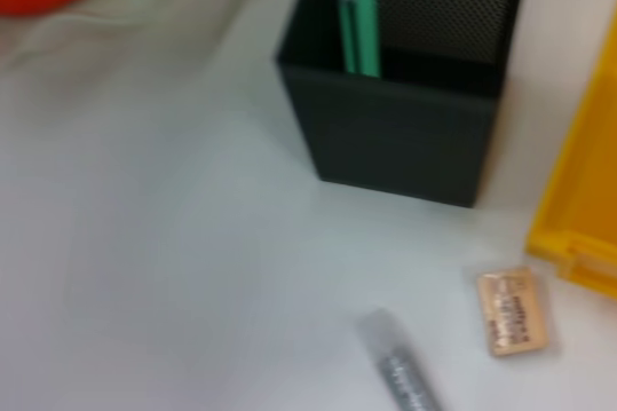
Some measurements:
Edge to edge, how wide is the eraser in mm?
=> 22 millimeters
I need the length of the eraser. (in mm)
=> 31 millimeters
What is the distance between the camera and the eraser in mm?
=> 273 millimeters
